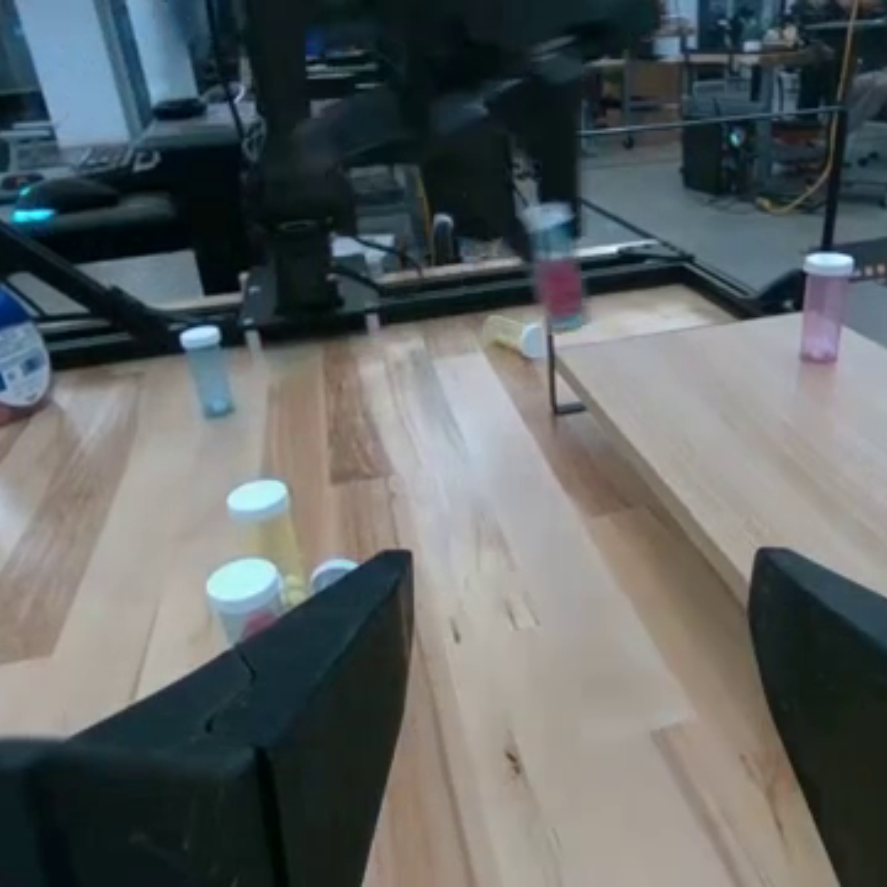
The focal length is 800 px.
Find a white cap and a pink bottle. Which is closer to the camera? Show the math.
White cap: at (259, 501), depth ≈ 34.9 cm
Pink bottle: at (829, 267), depth ≈ 45.9 cm
Depths: 34.9 < 45.9
Answer: white cap
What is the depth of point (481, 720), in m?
0.309
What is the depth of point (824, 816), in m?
0.085
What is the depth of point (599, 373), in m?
0.494
